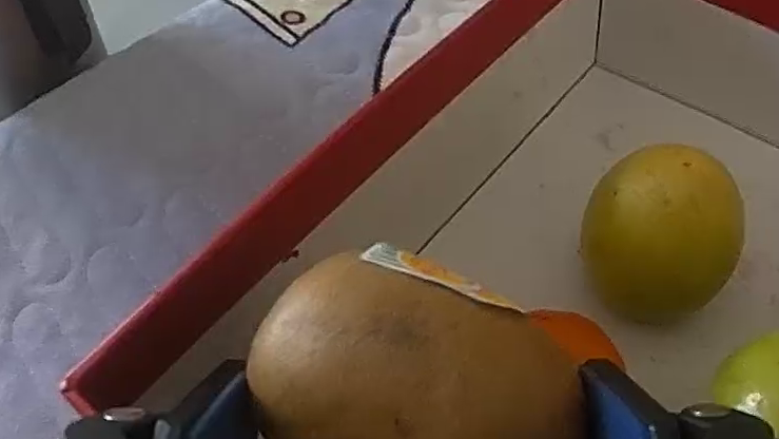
1. narrower than 3 cm, the yellow-green fruit at (665,218)?
no
2. Give me the range from the camera to the yellow-green fruit at (665,218).
about 19.2 cm
